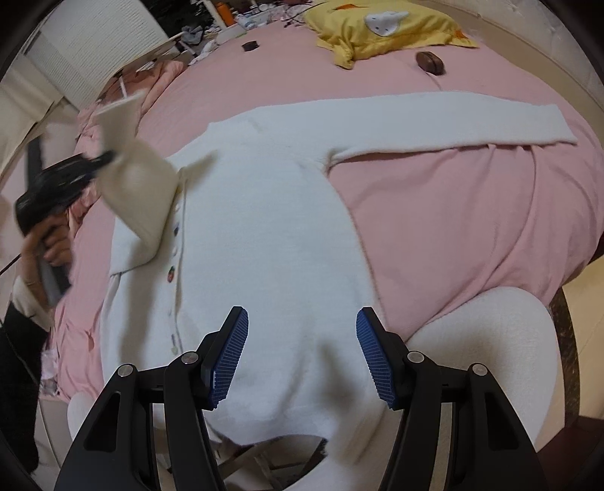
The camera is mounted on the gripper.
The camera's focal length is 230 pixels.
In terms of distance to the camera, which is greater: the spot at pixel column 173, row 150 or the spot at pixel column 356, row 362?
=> The spot at pixel column 173, row 150 lies farther out.
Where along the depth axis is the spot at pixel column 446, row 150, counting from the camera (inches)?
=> I'd say 9 in.
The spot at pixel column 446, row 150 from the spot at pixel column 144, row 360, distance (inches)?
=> Straight line: 20 in.
